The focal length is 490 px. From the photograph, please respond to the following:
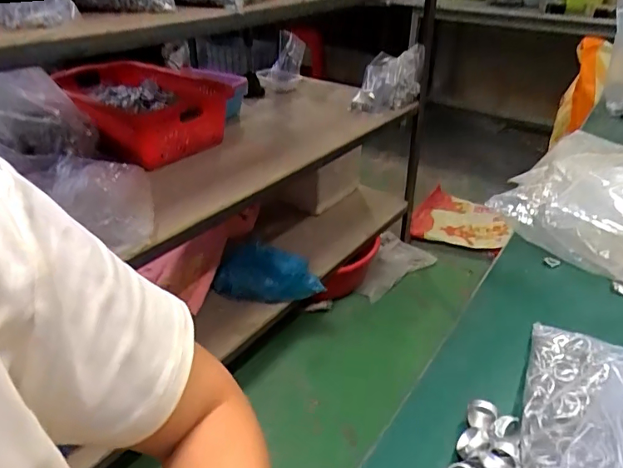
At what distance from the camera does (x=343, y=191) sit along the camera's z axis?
4.768ft

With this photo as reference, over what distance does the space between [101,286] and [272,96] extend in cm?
141.1

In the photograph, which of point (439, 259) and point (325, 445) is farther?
point (439, 259)

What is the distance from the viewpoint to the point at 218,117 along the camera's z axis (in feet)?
3.97

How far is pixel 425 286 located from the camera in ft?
5.27

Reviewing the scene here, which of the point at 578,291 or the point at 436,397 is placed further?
the point at 578,291

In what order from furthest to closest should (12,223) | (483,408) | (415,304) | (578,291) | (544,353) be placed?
1. (415,304)
2. (578,291)
3. (544,353)
4. (483,408)
5. (12,223)

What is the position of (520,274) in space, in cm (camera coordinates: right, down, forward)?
(25.7, 5.0, 59.8)

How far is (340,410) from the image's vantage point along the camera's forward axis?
133.1 cm

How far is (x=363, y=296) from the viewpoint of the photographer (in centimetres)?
157.0

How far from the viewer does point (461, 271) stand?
1642 millimetres

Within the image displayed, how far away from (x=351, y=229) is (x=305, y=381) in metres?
0.47

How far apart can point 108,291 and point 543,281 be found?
0.51m

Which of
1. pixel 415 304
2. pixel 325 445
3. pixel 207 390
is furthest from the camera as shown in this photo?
pixel 415 304

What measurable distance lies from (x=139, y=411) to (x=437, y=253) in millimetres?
1530

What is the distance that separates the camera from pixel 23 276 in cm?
20.3

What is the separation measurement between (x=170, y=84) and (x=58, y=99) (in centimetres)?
25.4

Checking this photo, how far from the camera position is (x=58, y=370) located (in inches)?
9.03

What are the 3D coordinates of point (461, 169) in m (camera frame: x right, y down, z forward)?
(0.617, -0.266, 2.002)

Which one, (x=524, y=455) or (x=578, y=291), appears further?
(x=578, y=291)

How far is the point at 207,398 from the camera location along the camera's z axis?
0.33 meters

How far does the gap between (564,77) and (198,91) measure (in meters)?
1.26

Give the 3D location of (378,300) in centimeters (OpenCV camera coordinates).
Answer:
(21.3, 21.2, 155.7)
